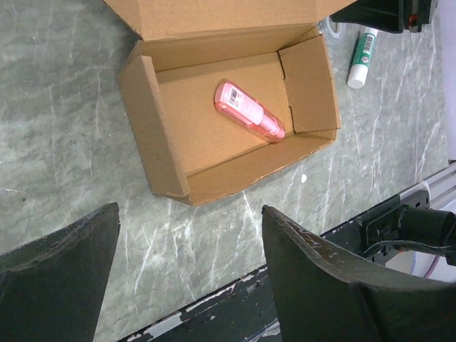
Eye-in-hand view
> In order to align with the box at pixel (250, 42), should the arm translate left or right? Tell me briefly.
Right, as far as I can tell.
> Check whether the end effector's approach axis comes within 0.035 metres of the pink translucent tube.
Nope.
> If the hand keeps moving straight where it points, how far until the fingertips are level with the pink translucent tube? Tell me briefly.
Something like 0.135 metres.
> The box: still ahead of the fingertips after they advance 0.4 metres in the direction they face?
Nope.
